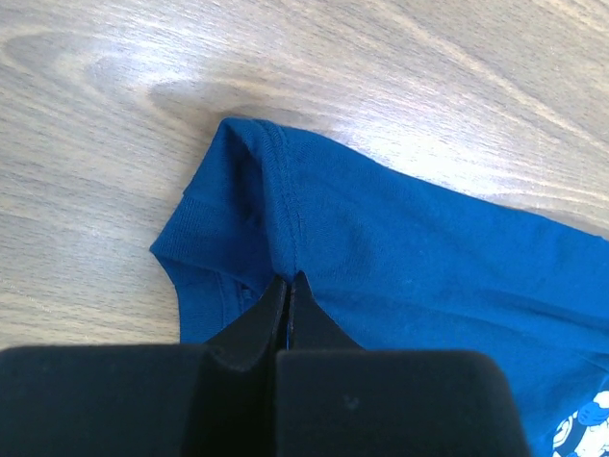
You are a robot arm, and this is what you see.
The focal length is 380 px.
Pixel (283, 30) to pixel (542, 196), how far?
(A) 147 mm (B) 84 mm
A
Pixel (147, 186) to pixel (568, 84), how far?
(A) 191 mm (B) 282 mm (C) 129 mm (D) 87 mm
A
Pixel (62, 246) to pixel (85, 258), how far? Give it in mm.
9 mm.
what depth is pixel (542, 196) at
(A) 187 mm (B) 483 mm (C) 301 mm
A
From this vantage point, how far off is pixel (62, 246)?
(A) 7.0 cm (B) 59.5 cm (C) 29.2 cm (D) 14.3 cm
D
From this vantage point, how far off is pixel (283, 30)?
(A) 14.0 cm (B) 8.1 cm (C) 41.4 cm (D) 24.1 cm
A
